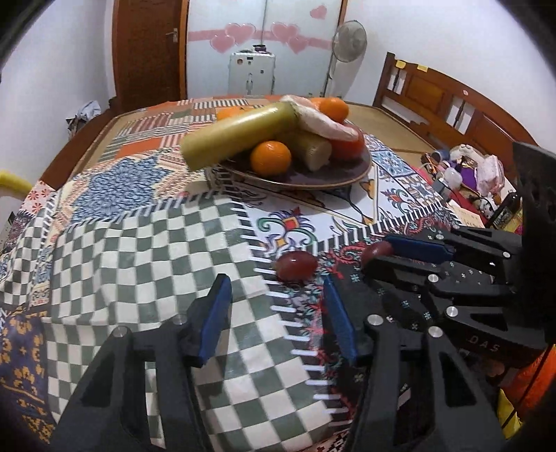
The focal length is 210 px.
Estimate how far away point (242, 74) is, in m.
1.36
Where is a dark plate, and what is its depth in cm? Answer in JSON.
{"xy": [334, 175], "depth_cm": 21.4}
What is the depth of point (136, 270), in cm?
12.7
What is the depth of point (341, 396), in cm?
8.5
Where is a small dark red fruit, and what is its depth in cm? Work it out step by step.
Pixel: (296, 266)
Opposite edges: (274, 268), (317, 263)
Apparent span = sqrt((317 - 274)^2 + (268 - 263)^2) = 43 px
Actual span: about 2.8 cm
Depth = focal length * actual span / apparent span = 210 * 2.8 / 43 = 13.7 cm
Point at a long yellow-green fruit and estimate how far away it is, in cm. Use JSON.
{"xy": [225, 138], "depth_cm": 16.3}
